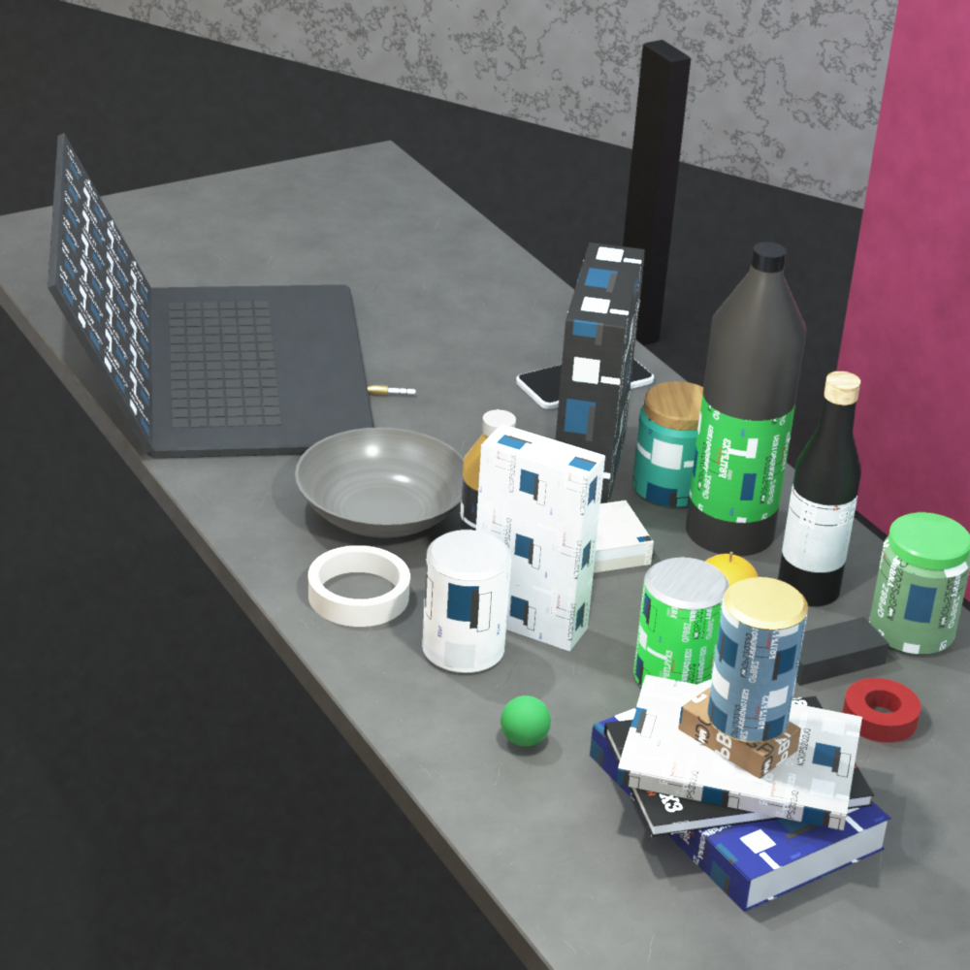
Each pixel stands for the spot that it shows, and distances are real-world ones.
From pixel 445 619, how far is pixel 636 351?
2.058ft

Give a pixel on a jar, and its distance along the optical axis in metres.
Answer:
(921,583), 1.943 metres

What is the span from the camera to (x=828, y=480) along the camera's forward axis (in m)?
1.970

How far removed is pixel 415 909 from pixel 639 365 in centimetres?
85.3

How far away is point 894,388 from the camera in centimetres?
349.1

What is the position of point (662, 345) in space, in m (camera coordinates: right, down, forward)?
(0.334, -0.263, 4.098)

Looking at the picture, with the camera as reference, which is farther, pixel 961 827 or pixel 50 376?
pixel 50 376

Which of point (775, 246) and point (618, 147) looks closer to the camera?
point (775, 246)

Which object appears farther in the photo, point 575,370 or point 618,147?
point 618,147

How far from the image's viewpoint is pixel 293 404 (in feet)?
7.467

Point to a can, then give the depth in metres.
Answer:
(466, 601), 1.885 metres

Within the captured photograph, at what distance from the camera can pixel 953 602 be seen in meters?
1.963

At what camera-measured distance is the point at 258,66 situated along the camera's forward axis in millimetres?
5099

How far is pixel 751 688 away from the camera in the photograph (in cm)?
170.4

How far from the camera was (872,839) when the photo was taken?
175.9cm

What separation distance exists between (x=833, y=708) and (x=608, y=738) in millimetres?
231

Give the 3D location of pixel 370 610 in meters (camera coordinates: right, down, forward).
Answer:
(-0.105, 0.114, 1.975)

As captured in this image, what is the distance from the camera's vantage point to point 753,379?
1999 millimetres

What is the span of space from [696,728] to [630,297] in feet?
1.598
